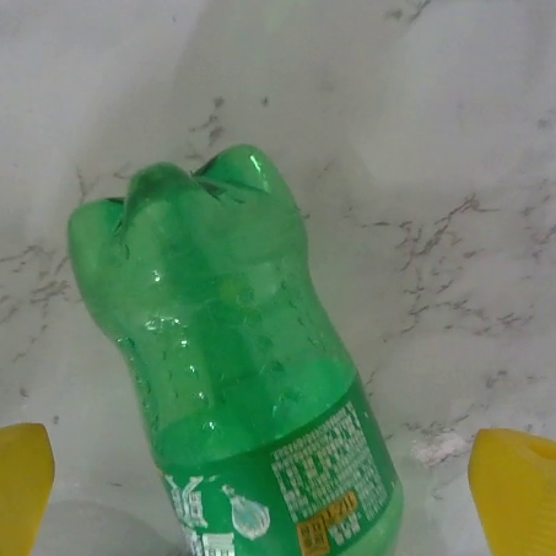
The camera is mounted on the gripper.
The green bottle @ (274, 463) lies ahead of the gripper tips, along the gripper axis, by 0.4 in.
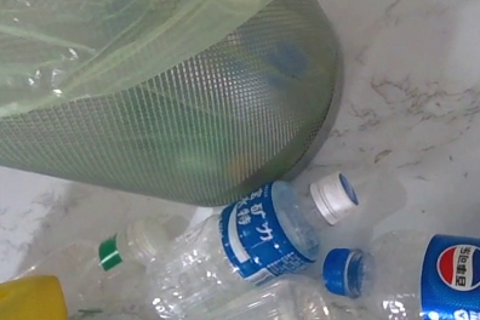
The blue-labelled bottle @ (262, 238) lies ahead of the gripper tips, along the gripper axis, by 7.0 in.
